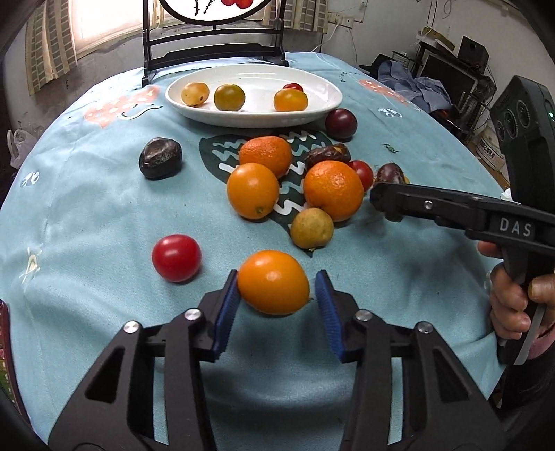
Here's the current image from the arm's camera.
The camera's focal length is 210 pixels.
i want the red tomato at (x=176, y=257) where the small orange fruit at (x=273, y=282) is. how far left/right, up/down and forward/back in camera terms?
a: right by 0.055 m, down by 0.009 m and back by 0.009 m
b: left by 0.055 m, down by 0.009 m and back by 0.009 m
a
So in this shot, is the black stand at (x=215, y=52) right or left of the plum at (x=341, y=123)?
a: left
b: right
a
Going by the photo, to move the black stand at (x=215, y=52) to where the yellow-green fruit at (x=311, y=228) is, would you go right or left?
a: left
b: right
b
